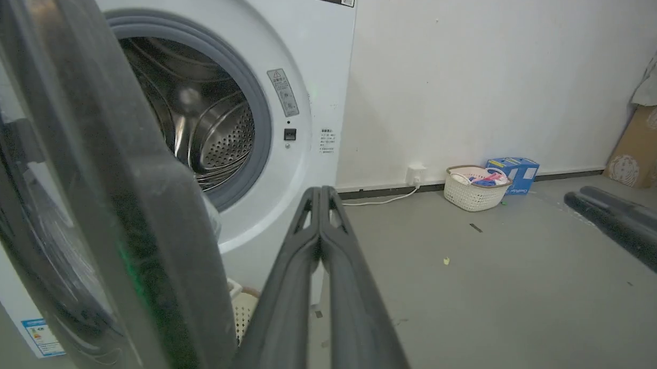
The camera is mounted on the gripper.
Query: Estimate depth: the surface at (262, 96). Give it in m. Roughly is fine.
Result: 0.42 m
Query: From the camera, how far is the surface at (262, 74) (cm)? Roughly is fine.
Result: 41 cm
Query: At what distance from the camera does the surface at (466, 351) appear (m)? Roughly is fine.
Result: 0.63 m
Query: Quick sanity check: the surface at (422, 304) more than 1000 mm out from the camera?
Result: no
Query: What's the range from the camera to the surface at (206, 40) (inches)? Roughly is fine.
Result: 14 in
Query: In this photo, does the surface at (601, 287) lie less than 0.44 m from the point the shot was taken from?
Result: no
